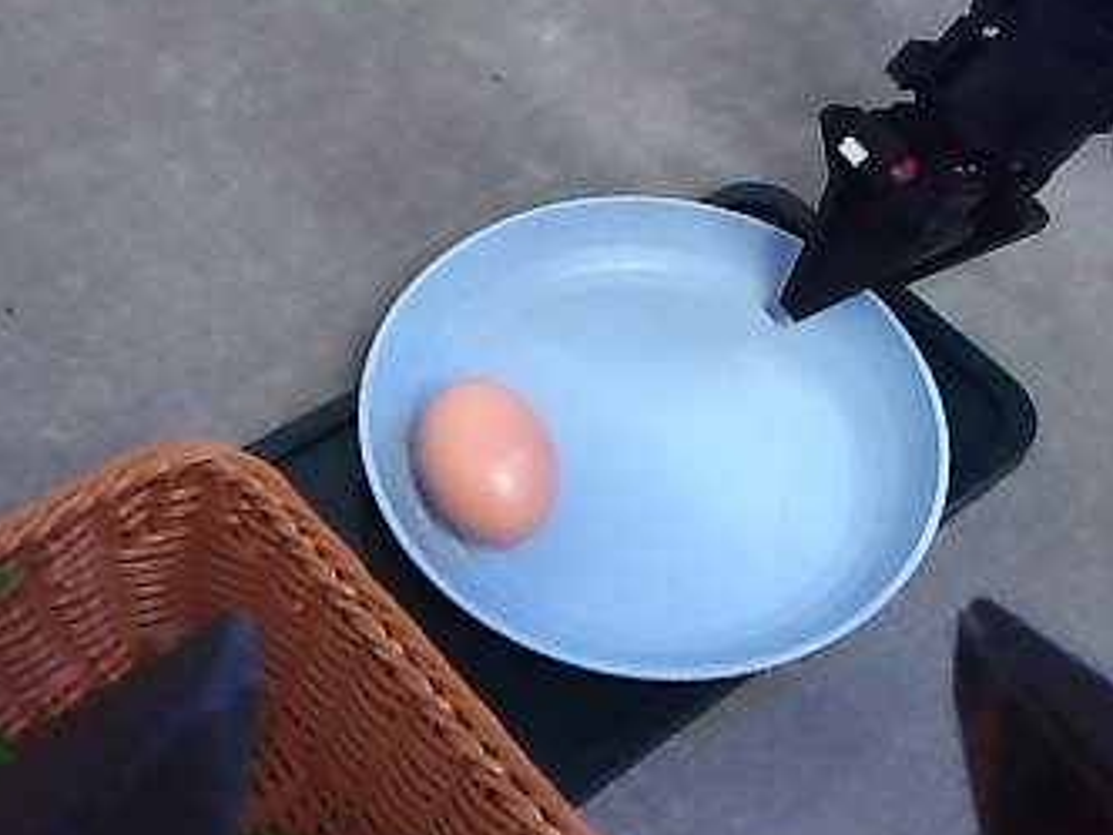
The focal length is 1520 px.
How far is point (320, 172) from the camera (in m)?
0.630
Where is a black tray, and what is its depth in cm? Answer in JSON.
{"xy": [980, 394], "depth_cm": 58.6}
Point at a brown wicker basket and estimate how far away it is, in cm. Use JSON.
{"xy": [357, 722], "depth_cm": 42.8}
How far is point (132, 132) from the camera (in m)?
0.635
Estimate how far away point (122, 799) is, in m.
0.095
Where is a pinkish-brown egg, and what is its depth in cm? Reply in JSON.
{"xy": [491, 457], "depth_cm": 50.0}
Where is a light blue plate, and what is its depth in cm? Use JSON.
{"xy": [722, 451], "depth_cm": 55.3}
